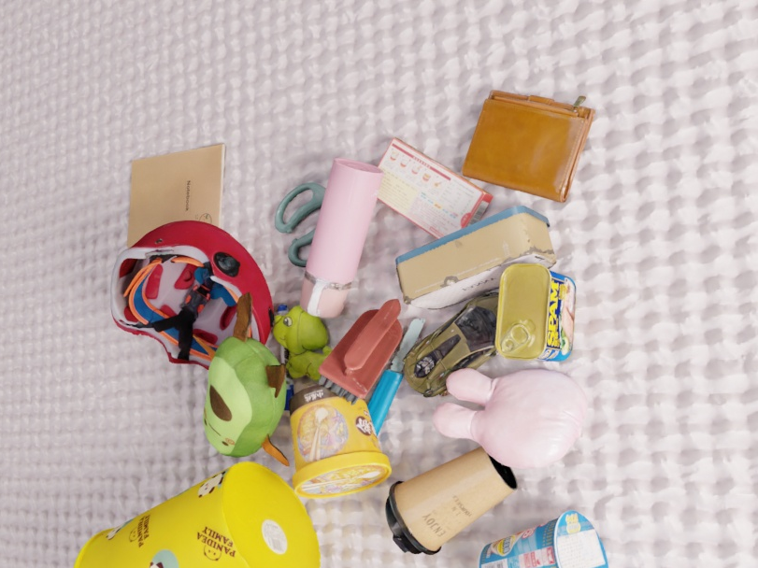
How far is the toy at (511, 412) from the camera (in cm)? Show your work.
Edges: (432, 418), (587, 418)
True size across the line of sight ≈ 16.9 cm
Size in pixels = 587 - 432 = 155 px
Focal length ≈ 860 px
Depth = focal length × true size / size in pixels = 860 × 16.9 / 155 = 93.8 cm
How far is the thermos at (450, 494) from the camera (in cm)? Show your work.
Edges: (394, 542), (498, 462)
True size across the line of sight ≈ 14.9 cm
Size in pixels = √((498 - 394)² + (542 - 462)²) = 131 px
Depth = focal length × true size / size in pixels = 860 × 14.9 / 131 = 97.8 cm
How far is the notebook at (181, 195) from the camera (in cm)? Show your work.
Edges: (223, 144), (127, 245)
True size across the line of sight ≈ 21.9 cm
Size in pixels = √((223 - 127)² + (245 - 144)²) = 139 px
Depth = focal length × true size / size in pixels = 860 × 21.9 / 139 = 135.5 cm
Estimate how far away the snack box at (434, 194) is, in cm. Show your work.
Edges: (380, 159), (481, 218)
True size across the line of sight ≈ 14.3 cm
Size in pixels = √((481 - 380)² + (218 - 159)²) = 117 px
Depth = focal length × true size / size in pixels = 860 × 14.3 / 117 = 105.1 cm
